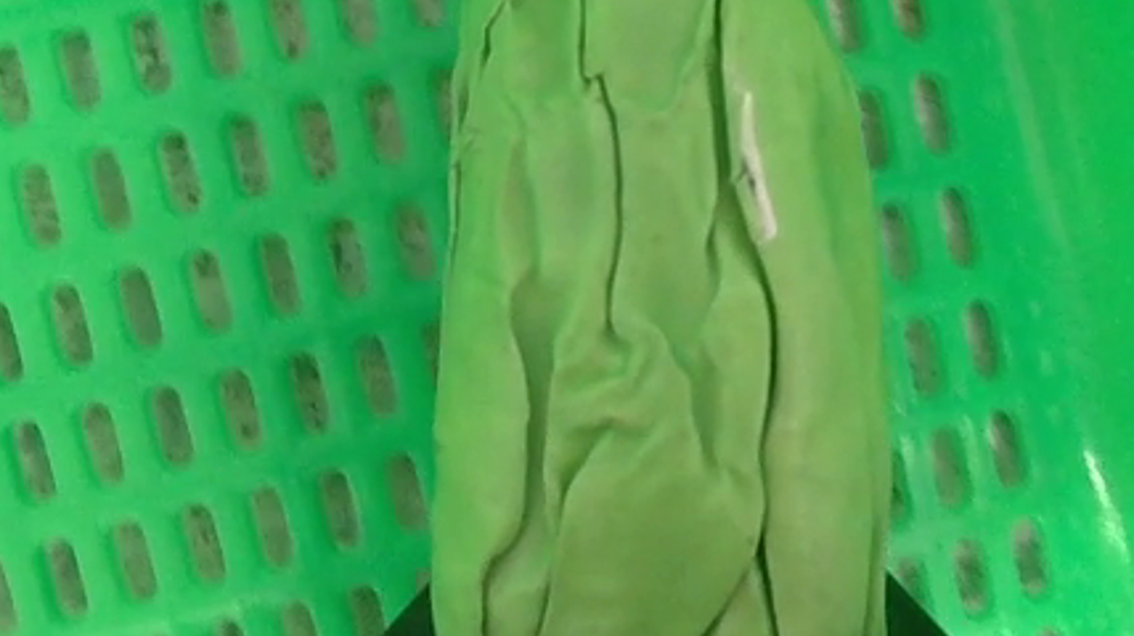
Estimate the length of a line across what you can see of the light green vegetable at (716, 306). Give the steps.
True size ≈ 3.4 cm
Endpoints: (443, 306), (880, 306)
Apparent size = 880 - 443 = 437 px
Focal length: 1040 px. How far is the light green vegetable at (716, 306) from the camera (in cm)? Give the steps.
Depth = focal length × true size / apparent size = 1040 × 3.4 / 437 = 8.1 cm
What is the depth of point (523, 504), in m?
0.07
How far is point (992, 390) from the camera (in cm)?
14.8
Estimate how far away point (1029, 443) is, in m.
0.15
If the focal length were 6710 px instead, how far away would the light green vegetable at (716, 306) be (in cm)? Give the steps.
Depth = focal length × true size / apparent size = 6710 × 3.4 / 437 = 52.2 cm
